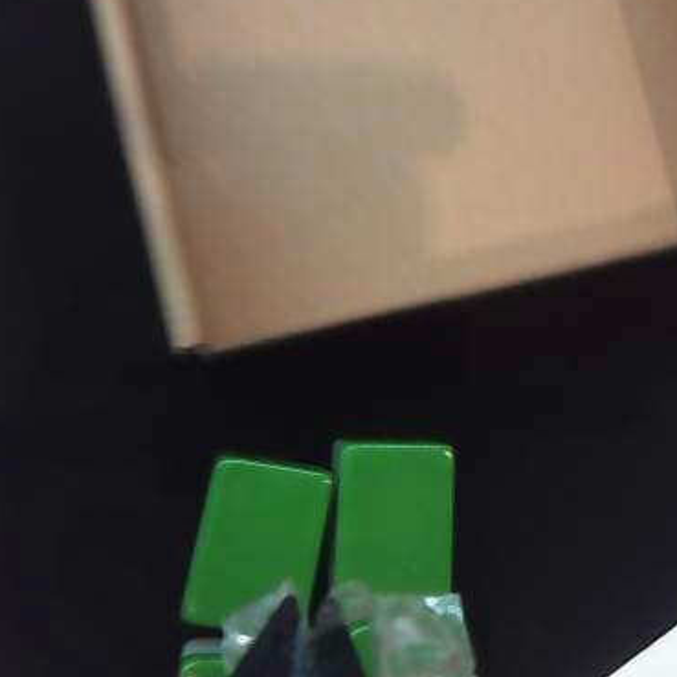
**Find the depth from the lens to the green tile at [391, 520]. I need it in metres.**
The green tile at [391, 520] sits about 0.229 metres away.

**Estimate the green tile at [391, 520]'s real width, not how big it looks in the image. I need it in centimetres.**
Around 3.3 centimetres, I'd say.

